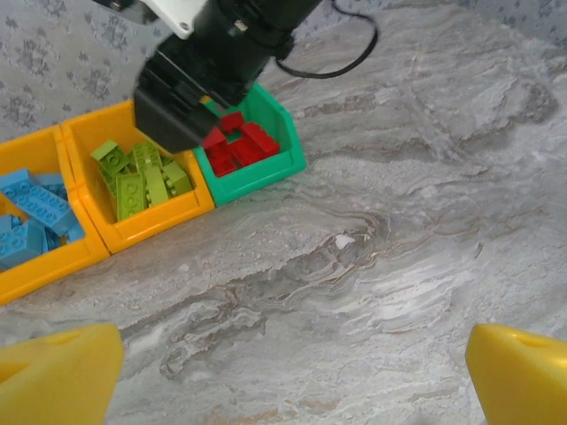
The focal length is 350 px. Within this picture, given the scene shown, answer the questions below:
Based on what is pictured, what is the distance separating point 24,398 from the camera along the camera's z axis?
0.203 feet

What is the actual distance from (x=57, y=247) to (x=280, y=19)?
33.4cm

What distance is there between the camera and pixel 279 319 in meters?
0.34

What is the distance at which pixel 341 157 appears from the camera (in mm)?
476

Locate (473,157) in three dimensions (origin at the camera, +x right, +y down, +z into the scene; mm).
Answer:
(251, -76, 467)

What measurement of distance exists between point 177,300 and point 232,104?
0.21 m

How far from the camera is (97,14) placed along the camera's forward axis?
48.8 centimetres

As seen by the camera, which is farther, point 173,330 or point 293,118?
point 293,118

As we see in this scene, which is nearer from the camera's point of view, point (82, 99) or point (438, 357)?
point (438, 357)

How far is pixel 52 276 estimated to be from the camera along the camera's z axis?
347mm

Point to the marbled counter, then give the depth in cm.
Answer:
(399, 221), 40.8 cm

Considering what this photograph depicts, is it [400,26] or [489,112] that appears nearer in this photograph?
[489,112]

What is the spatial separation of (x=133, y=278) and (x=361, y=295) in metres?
0.24

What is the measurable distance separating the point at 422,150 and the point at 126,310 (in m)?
0.42

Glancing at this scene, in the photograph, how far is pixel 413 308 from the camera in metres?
0.34

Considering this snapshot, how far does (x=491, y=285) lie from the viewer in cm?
35.6

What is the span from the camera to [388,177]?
451mm

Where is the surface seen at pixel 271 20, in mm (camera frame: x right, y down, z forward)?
(-10, -123, 220)
